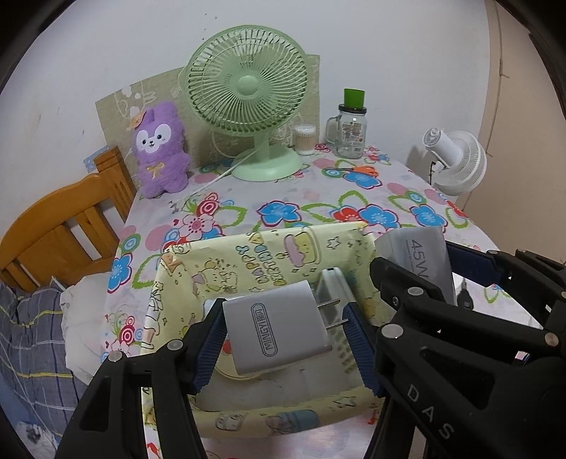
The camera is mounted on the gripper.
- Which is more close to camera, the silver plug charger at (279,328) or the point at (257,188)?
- the silver plug charger at (279,328)
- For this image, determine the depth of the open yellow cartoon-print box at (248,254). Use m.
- 0.197 metres
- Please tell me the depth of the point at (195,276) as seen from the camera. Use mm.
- 209 millimetres
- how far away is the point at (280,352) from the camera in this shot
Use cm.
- 8.7 centimetres
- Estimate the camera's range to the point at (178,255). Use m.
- 0.187 metres
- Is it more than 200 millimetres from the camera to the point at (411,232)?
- nope
